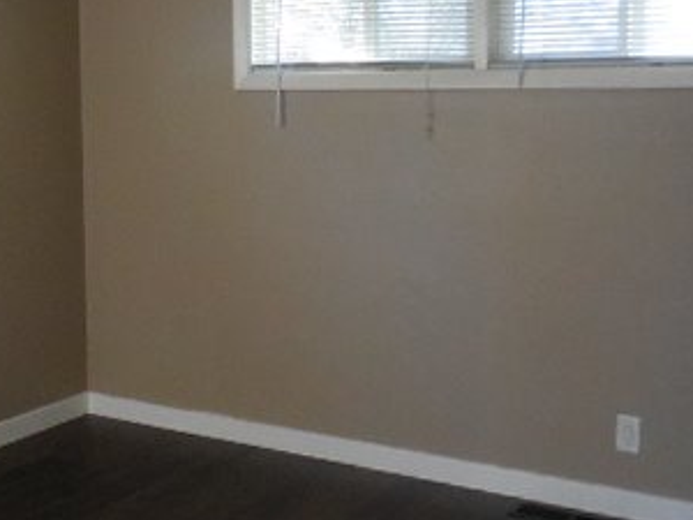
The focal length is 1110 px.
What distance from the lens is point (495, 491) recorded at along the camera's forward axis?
3959mm

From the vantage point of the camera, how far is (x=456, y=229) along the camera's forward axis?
3900 millimetres

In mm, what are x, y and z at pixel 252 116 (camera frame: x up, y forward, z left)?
(554, 4243, 362)

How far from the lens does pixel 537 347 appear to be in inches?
151

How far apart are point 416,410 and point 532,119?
114cm

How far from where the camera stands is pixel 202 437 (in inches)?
177

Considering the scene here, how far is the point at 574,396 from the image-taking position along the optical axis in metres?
3.80

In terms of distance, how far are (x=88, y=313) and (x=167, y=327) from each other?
0.43 m

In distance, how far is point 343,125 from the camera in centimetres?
406

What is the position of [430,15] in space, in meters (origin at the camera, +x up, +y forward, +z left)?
(0.86, 3.85, -0.29)

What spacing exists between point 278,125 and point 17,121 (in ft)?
3.51

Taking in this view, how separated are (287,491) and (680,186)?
168cm

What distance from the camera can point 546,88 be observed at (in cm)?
367

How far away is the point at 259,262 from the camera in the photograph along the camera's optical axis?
14.2 ft

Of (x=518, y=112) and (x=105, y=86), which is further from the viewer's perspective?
(x=105, y=86)

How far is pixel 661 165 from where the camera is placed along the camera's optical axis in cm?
353

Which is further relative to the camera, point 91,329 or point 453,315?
point 91,329

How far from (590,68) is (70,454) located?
2.41 metres

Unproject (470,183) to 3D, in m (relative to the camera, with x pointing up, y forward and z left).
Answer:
(0.27, 3.85, -0.42)

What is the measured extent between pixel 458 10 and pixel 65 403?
7.70 ft
